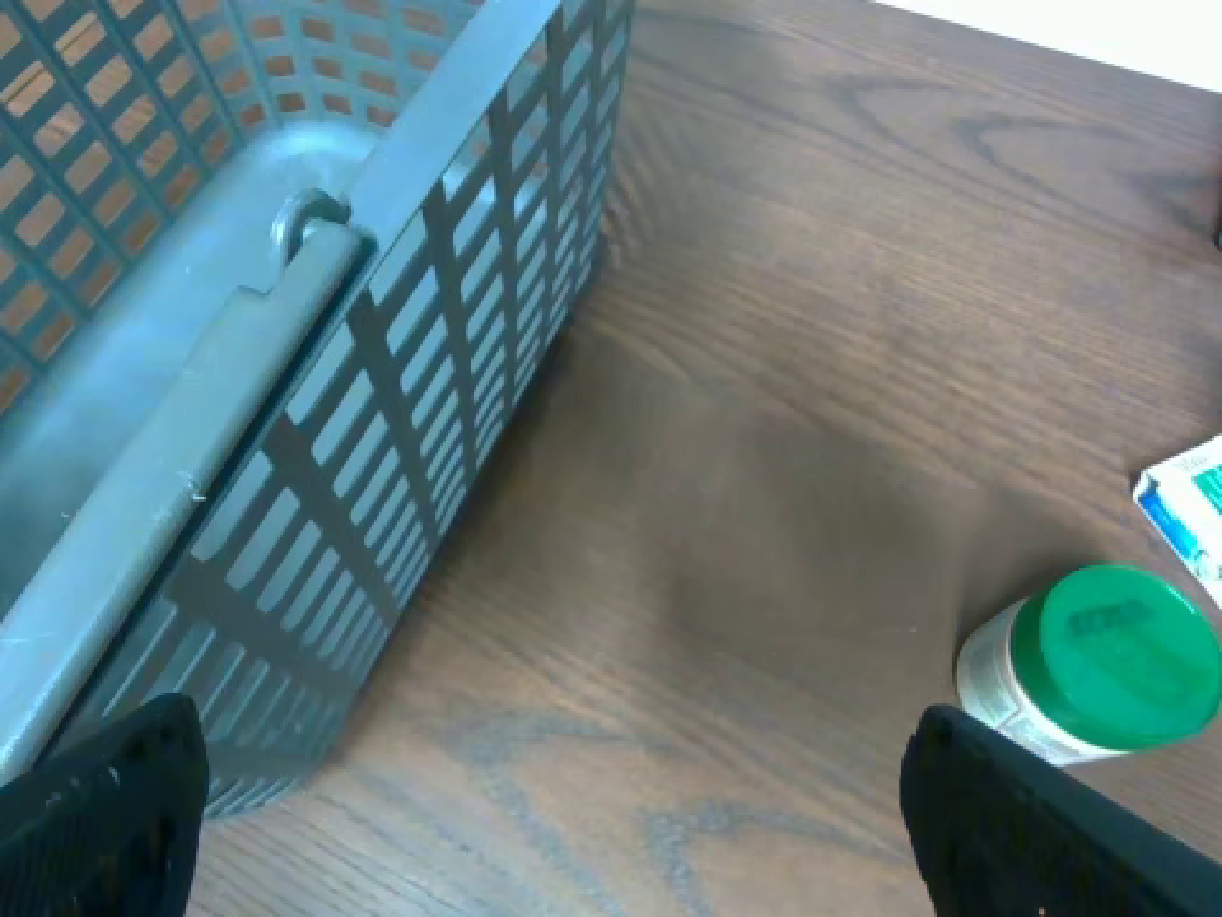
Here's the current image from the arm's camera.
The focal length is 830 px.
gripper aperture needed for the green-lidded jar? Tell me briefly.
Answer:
Looks like 66 mm.
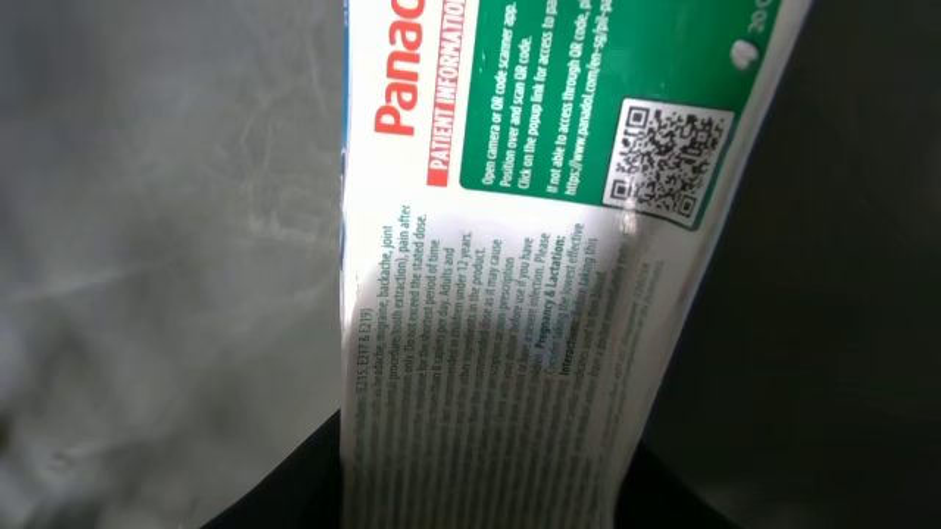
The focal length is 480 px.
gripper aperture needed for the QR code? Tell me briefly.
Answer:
Looks like 13 mm.
